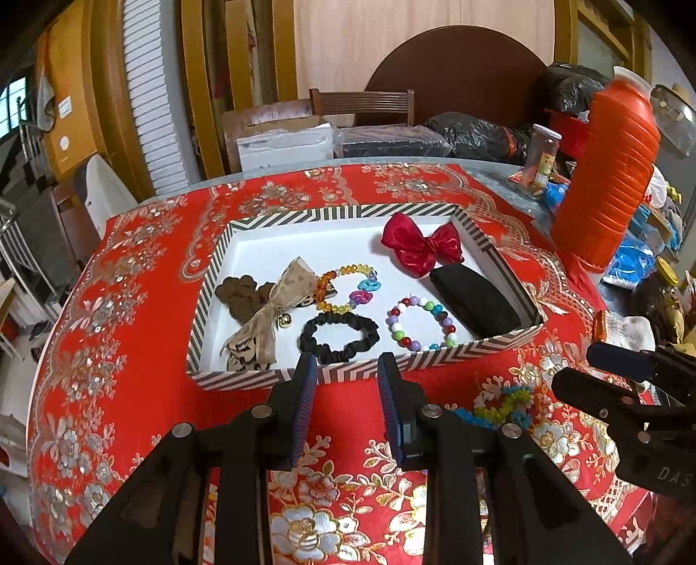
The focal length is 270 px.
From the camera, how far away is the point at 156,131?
2.405 ft

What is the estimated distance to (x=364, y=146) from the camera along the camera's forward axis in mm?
625

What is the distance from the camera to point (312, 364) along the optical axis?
113mm

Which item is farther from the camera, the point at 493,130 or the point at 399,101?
the point at 399,101

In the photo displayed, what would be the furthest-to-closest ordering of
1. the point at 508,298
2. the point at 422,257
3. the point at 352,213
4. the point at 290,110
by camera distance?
the point at 290,110
the point at 352,213
the point at 422,257
the point at 508,298

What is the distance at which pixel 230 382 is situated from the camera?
7.62 inches

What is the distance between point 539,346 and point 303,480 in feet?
0.864

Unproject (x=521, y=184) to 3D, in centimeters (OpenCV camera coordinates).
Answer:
(41.1, -25.7, 50.2)

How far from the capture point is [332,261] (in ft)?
1.051

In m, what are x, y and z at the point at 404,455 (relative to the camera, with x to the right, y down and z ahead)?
(0.016, 0.047, 0.066)

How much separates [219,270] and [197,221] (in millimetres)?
205

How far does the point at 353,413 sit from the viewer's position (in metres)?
0.198

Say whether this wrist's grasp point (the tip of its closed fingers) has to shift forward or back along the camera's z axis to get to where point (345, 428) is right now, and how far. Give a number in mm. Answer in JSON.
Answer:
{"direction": "forward", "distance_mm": 59}

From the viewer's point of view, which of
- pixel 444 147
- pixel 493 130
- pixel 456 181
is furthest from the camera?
pixel 493 130

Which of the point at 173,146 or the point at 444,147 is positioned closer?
the point at 444,147

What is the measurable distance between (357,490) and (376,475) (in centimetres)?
1.8

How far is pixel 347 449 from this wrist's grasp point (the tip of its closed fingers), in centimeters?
9.6

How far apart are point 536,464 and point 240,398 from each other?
21.7cm

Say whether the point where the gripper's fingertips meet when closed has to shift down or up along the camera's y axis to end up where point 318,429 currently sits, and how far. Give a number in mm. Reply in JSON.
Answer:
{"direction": "down", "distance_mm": 72}

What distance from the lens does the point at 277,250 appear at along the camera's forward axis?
0.337 metres

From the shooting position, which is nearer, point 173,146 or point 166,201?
point 166,201

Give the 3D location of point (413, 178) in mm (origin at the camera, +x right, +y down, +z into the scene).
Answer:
(134, -235, 511)

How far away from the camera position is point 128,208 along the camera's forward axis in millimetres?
776

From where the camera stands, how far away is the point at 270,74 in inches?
31.42

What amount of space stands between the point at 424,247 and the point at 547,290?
185 millimetres

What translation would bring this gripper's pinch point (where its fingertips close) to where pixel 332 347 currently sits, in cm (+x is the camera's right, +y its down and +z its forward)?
(-1.5, 1.6, 10.9)
